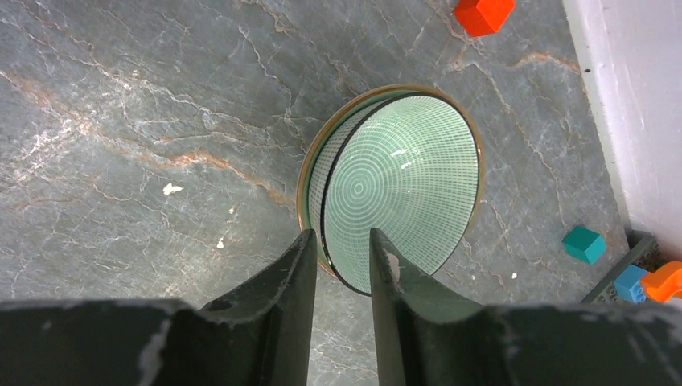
* **the pale green bowl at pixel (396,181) separation from fingertips:** 7.1 cm
